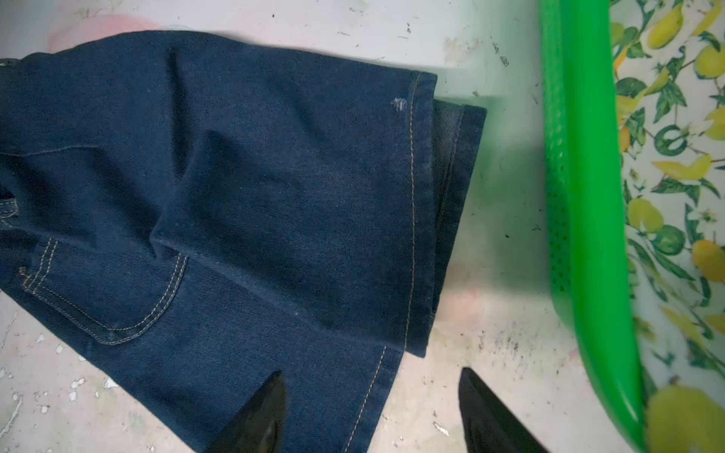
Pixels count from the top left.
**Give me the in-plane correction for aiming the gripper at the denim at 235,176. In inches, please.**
3.6 inches to the left and 1.6 inches up

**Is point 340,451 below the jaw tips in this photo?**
yes

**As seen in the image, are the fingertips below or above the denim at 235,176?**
below

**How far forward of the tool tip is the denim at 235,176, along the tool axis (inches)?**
approximately 4.5 inches

